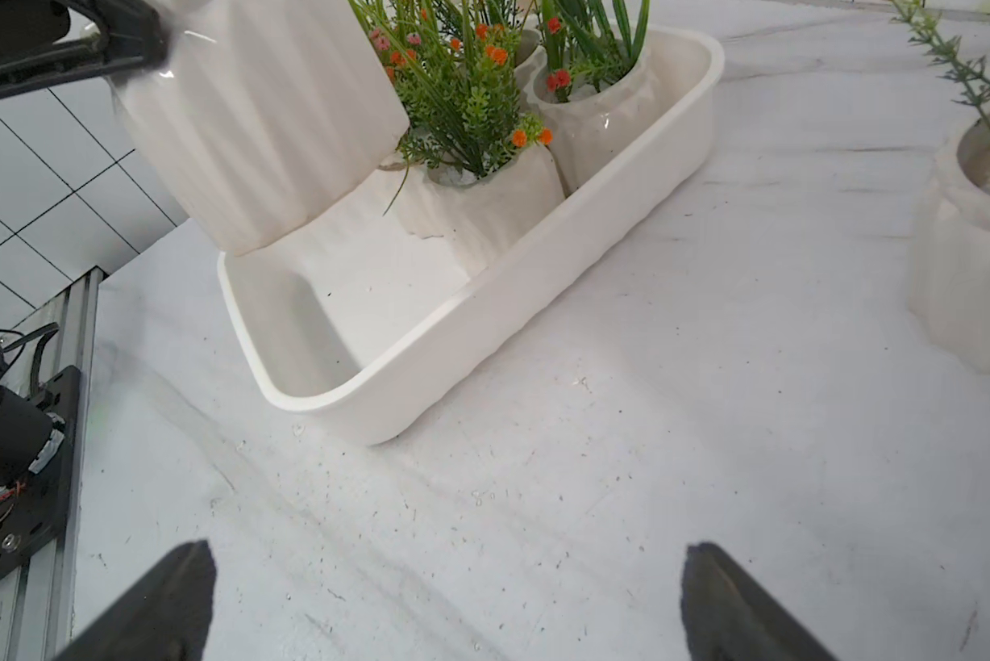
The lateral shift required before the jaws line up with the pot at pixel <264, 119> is 5.9 centimetres to the left.
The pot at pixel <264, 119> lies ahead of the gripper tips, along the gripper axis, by 11.0 centimetres.
